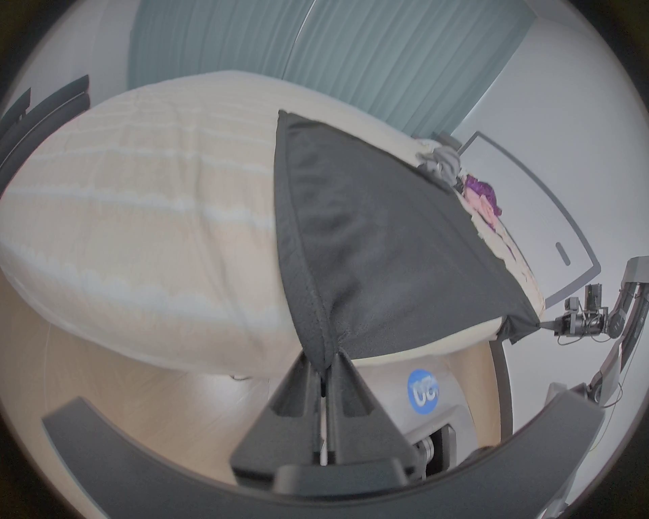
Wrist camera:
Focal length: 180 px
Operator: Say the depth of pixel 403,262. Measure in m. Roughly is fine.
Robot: 0.18 m
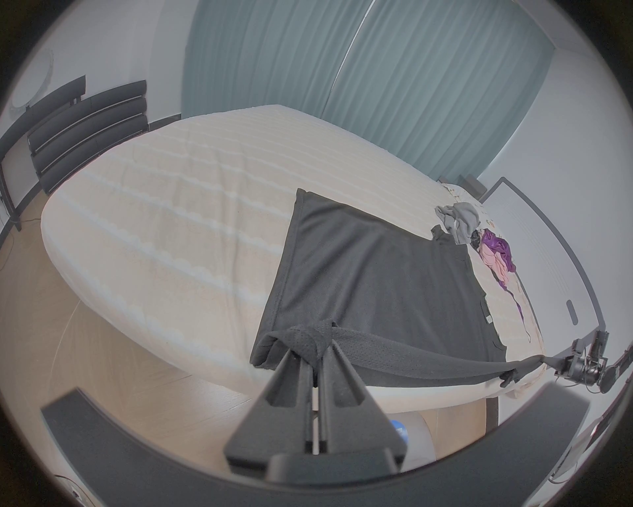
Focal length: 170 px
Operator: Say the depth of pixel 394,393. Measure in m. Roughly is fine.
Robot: 0.17 m
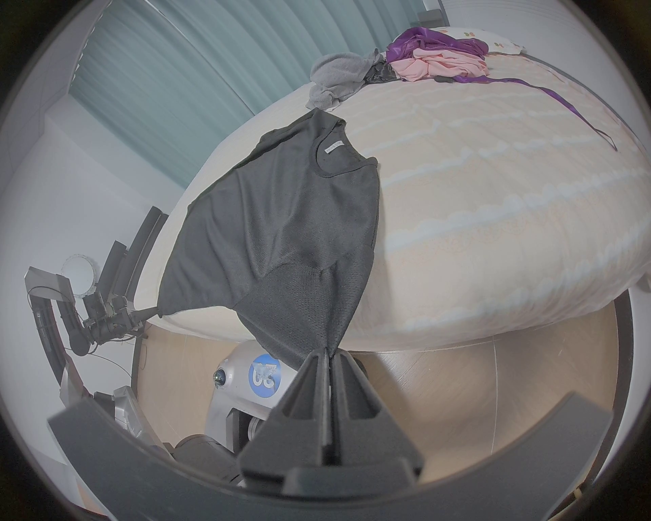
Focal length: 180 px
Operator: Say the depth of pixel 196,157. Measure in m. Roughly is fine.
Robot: 1.63 m
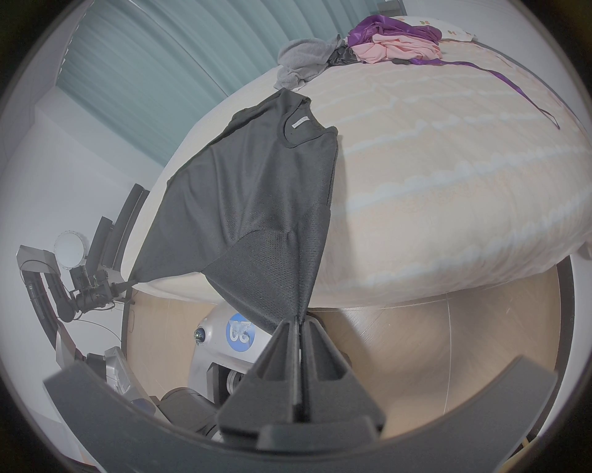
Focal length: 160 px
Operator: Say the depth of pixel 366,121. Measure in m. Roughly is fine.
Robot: 0.18 m
